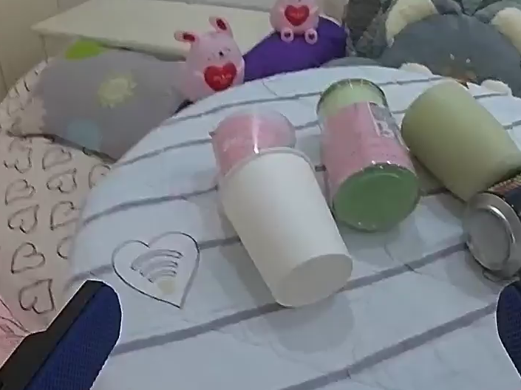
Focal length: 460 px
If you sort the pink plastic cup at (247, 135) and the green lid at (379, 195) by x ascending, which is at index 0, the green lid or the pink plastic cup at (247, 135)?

the pink plastic cup

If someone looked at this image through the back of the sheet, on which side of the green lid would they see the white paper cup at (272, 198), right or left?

right

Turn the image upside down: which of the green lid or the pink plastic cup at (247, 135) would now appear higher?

the green lid

